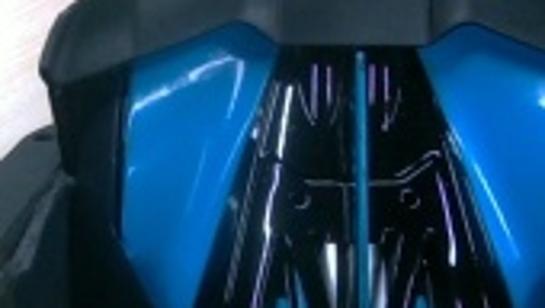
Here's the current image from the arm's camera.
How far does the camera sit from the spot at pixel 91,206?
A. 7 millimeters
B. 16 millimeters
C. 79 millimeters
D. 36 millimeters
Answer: C
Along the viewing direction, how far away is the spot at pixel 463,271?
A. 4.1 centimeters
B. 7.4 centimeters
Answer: B
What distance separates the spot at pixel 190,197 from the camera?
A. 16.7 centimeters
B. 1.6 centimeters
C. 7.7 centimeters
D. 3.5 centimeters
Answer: C
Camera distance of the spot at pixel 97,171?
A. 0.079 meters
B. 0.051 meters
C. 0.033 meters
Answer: A
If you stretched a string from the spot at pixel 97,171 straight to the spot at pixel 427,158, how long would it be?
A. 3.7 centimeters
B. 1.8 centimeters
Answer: A
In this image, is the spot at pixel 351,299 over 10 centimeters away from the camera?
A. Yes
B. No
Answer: B
